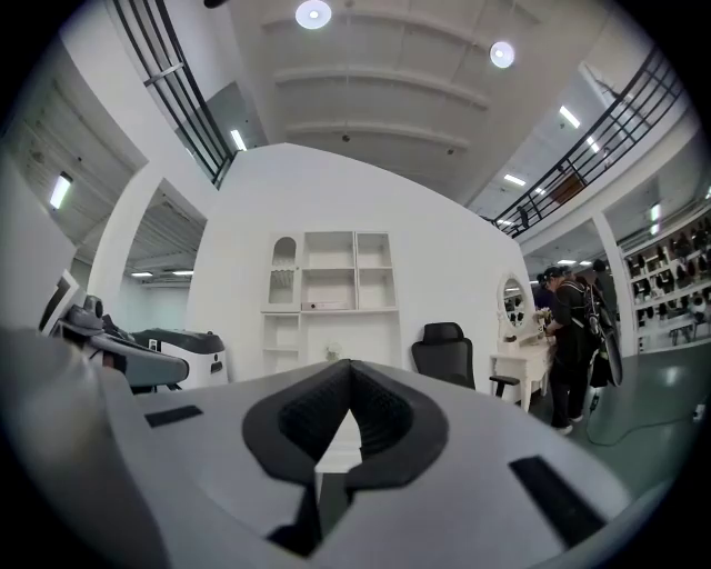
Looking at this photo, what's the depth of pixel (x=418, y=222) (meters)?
1.70 metres
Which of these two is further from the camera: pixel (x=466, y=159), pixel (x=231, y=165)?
Pixel (x=466, y=159)
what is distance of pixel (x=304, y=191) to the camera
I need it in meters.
1.73 metres
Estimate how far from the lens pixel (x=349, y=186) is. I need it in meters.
1.79 metres
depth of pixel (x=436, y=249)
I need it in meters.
1.62 metres
